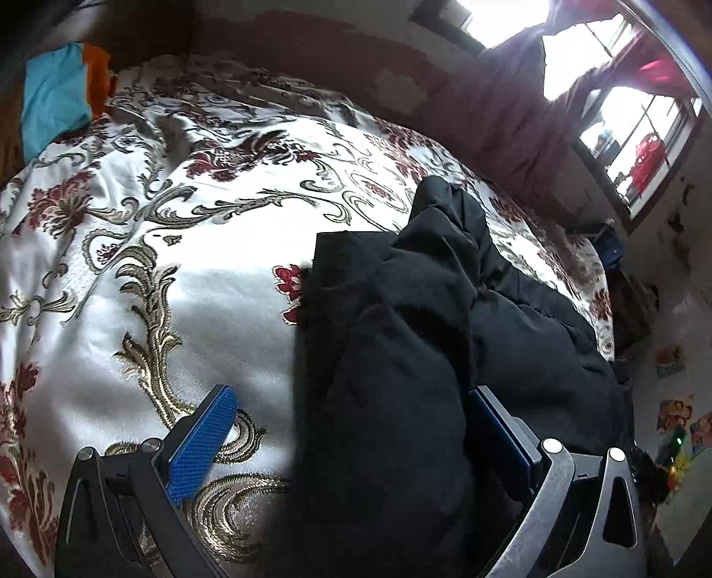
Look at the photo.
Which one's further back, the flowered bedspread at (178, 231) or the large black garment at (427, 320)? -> the flowered bedspread
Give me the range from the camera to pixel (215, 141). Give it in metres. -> 0.300 metres
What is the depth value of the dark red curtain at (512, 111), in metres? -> 0.722 metres
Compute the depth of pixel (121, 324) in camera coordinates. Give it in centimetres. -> 8.8 centimetres
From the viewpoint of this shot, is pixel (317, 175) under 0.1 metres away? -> no
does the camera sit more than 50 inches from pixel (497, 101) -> no
